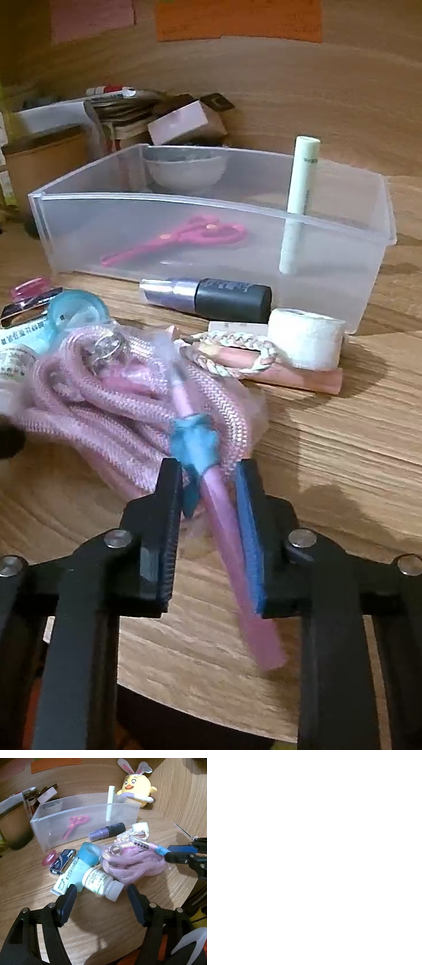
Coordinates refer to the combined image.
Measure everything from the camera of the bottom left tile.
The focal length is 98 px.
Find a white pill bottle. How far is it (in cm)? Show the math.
Pixel: (100, 882)
Edge pixels: (84, 874), (119, 894)
Span in the image = sqrt((119 - 84)^2 + (894 - 874)^2) = 40 px
True span: about 4.9 cm
Distance from the camera = focal length * true span / span in the image = 98 * 4.9 / 40 = 12.0 cm
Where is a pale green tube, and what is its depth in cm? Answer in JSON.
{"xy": [66, 876], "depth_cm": 13.3}
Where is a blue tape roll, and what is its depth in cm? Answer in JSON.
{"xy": [90, 853], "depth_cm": 13.9}
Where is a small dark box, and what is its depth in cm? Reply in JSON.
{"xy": [63, 861], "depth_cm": 14.0}
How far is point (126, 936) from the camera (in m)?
0.089
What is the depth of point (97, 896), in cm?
12.7
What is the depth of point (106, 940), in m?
0.087
